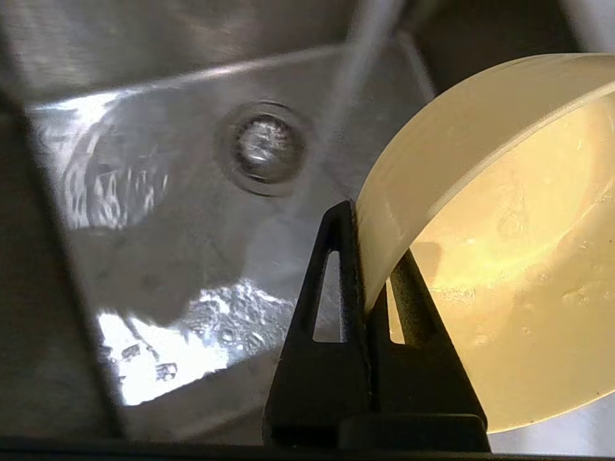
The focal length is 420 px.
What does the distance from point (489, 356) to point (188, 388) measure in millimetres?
345

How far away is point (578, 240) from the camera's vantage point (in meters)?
0.17

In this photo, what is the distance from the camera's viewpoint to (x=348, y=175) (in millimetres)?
513

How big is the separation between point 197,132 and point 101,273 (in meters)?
0.19

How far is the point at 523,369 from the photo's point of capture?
0.543 feet

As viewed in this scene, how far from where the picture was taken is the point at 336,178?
51.0 cm

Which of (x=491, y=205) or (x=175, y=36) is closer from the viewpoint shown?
(x=491, y=205)

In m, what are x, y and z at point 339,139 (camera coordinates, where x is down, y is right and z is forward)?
(-0.113, 0.040, 0.519)

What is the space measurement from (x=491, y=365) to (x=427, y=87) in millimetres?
458

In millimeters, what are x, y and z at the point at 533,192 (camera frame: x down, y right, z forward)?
(-15, 88, 160)

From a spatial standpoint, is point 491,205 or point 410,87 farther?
point 410,87

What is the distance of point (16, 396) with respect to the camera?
0.26 metres

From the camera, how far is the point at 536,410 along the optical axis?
156 mm

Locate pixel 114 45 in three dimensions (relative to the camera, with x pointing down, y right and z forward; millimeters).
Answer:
(-187, -195, 423)

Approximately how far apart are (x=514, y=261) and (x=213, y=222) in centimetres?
35.5

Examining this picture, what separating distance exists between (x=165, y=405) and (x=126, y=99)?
336 millimetres

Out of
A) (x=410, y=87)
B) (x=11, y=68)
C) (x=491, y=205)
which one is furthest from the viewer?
(x=410, y=87)

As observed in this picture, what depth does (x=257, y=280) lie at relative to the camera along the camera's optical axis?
0.47 meters

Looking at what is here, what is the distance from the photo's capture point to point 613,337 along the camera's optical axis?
0.510 feet

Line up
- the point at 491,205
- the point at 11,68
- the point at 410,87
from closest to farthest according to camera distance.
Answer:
the point at 491,205
the point at 11,68
the point at 410,87

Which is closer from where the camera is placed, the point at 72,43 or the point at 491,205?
the point at 491,205

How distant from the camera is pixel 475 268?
180mm

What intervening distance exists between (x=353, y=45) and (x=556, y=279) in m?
0.46
